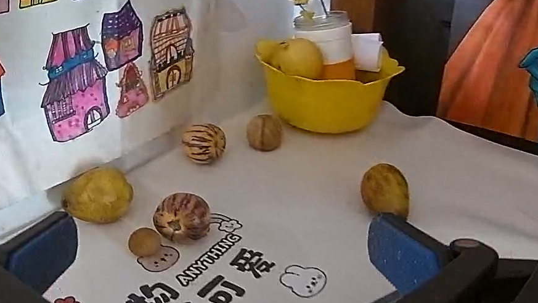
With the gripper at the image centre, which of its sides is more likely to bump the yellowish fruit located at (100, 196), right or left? left
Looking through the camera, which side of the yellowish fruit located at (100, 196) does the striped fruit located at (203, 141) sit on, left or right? right
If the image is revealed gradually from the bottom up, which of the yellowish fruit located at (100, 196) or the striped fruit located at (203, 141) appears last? the striped fruit
